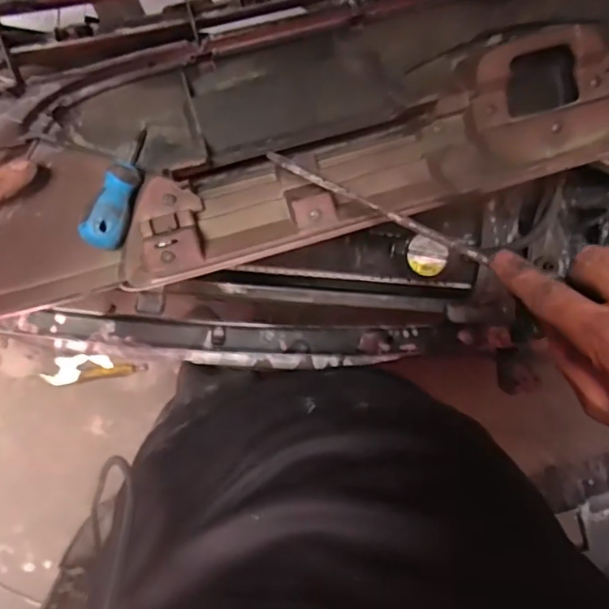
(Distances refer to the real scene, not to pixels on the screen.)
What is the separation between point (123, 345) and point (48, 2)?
0.438 metres

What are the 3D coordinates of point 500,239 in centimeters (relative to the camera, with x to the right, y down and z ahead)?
(19.4, -6.5, 54.6)

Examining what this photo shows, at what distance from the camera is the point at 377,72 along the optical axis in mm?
423

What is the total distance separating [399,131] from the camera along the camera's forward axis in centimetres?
45.1

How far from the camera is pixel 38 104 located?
375 millimetres

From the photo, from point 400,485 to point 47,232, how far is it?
288 millimetres

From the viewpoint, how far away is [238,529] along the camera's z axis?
0.860 feet

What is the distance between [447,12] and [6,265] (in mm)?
388

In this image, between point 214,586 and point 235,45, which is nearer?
point 214,586

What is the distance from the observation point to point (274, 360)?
2.574 ft

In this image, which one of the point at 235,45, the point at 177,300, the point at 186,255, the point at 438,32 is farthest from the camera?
the point at 177,300

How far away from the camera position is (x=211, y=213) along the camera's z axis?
40.9 centimetres

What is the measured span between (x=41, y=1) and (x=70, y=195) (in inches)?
4.95

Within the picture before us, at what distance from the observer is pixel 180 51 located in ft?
1.287

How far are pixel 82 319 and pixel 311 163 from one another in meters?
0.396

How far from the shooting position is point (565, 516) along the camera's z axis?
142.9cm

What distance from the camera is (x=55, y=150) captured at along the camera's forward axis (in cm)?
39.4

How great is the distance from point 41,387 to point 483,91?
1173 mm

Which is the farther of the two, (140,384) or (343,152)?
(140,384)

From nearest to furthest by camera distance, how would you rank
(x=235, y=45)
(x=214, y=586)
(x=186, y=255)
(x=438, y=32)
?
(x=214, y=586)
(x=186, y=255)
(x=235, y=45)
(x=438, y=32)

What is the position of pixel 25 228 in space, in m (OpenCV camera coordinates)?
(-0.191, -0.052, 0.377)

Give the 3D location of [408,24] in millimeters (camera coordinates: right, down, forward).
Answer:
(83, -224, 441)

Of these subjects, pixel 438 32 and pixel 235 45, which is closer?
pixel 235 45
